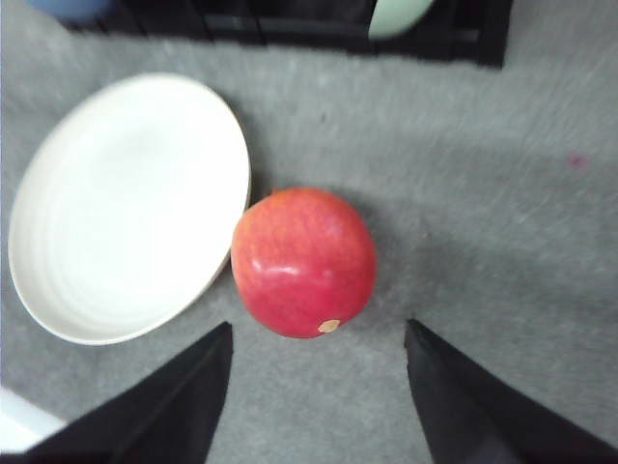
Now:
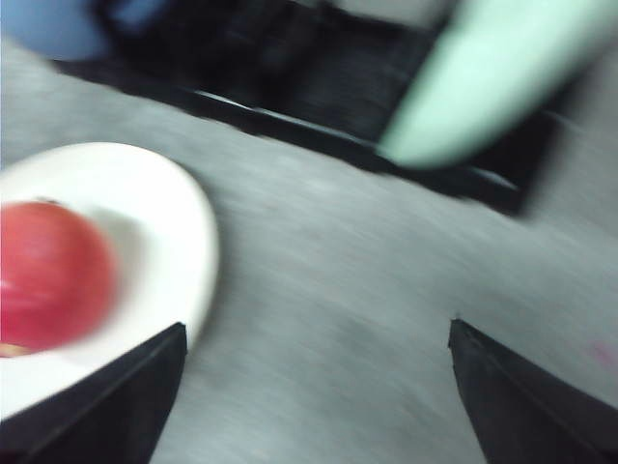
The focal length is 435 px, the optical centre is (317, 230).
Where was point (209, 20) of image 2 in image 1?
out of view
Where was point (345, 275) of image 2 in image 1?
[355, 146]
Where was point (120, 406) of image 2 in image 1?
on the gripper
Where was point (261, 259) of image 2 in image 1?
[286, 148]
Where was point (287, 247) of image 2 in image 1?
[305, 134]
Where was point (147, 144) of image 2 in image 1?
[171, 74]
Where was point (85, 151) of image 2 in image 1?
[124, 89]
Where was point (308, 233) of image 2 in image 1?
[320, 119]
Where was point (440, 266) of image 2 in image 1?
[432, 121]
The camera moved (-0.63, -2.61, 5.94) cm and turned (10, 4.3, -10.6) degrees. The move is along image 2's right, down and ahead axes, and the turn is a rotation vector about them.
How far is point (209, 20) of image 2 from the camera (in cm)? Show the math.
Same point in image 1: out of view, so can't triangulate
Estimated depth ~ 31.1 cm
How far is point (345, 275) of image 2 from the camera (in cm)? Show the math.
Same point in image 1: (355, 146)
Lens distortion: small
Without the rotation = (355, 146) rotated by (-10, -4.3, 10.6) degrees = (330, 228)
Parallax in y = 228 - 275 = -47 px
Pixels from centre = 228 - 230 = -2 px
Depth = (focal length * move down - pixels from centre * move ahead) / parallax = (435 * (-2.61) - (-2) * 5.94) / (-47) = (-1135.35 - (-11.88)) / (-47) = -1123.47 / (-47) = 23.9 cm
